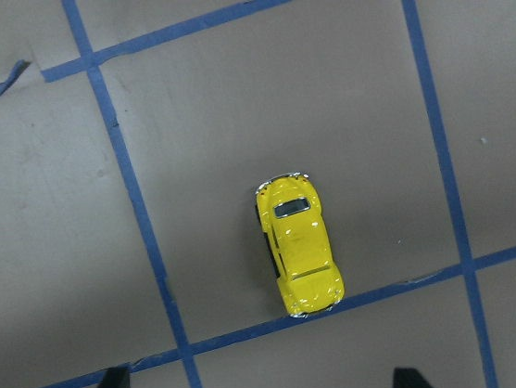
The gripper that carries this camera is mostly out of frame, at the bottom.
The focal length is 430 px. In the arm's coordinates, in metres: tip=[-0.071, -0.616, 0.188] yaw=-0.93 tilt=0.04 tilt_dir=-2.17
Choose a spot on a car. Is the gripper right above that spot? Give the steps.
Car: pixel (288, 206)
Where the gripper would land: (235, 260)
Error right in the image ≈ 0.038 m
Error up in the image ≈ 0.046 m
Image right, in the arm's axes = (cos(yaw), sin(yaw)) = (cos(-0.93), sin(-0.93)) = (0.598, -0.802)
Image up, in the arm's axes = (-sin(yaw), cos(yaw)) = (0.802, 0.598)
Move = error right · image right + error up · image up = 0.038 · (0.598, -0.802) + 0.046 · (0.802, 0.598) = (0.060, -0.003) m
Target = tip + move = (-0.071, -0.616) + (0.060, -0.003) = (-0.011, -0.619) m
Distance to move = √(0.060² + (-0.003)²) = 0.060 m
Lined up (within 0.02 m)? 0.060 ≥ 0.02, so no
